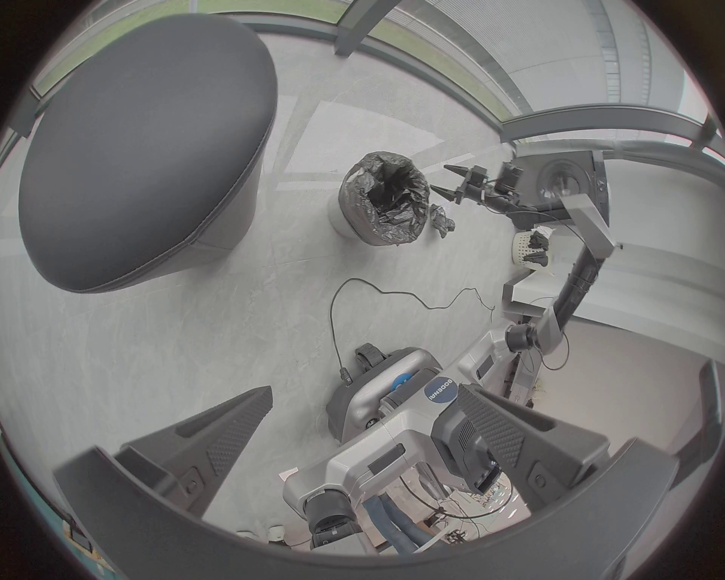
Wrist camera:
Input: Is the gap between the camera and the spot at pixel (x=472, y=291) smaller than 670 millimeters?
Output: No.
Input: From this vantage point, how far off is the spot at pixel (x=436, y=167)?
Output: 821 millimeters.
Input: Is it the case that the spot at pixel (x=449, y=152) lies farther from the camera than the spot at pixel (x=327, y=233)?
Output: Yes.
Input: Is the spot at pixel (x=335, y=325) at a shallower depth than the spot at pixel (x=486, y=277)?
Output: Yes.
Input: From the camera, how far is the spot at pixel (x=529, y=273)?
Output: 1654 millimeters.
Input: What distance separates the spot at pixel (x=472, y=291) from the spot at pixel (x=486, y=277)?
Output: 198 millimeters.
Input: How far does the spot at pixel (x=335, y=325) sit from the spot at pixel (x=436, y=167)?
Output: 868 millimeters.
